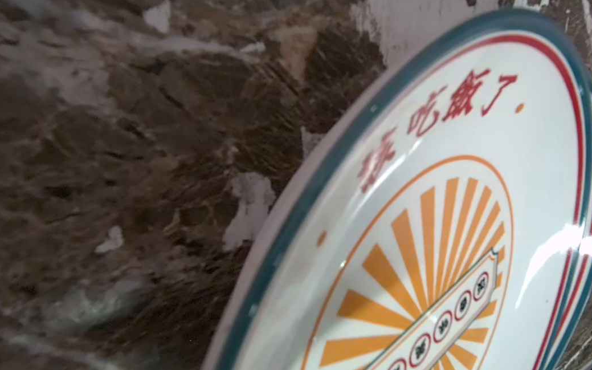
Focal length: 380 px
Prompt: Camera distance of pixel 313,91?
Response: 119mm.

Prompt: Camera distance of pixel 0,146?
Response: 93mm.

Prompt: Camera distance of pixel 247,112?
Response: 112mm.

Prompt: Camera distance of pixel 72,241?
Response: 103mm.

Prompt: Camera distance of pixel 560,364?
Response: 280mm.

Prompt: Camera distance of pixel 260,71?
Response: 110mm.

